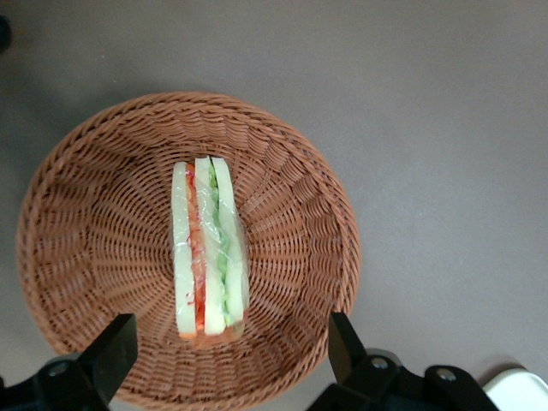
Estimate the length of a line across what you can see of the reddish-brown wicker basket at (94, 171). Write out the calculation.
Physical size ≈ 29.0 cm
Edge pixels: (16, 251), (360, 251)
Apparent size = 360 − 16 = 344 px
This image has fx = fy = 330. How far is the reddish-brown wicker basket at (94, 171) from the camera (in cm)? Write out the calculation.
Depth = focal length × physical size ÷ apparent size = 330 × 29.0 ÷ 344 = 27.8 cm
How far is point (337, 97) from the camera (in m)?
0.317
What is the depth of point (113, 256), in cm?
32.1
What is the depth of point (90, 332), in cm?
31.5
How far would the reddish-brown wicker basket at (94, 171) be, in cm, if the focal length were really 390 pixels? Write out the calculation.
Depth = focal length × physical size ÷ apparent size = 390 × 29.0 ÷ 344 = 32.9 cm
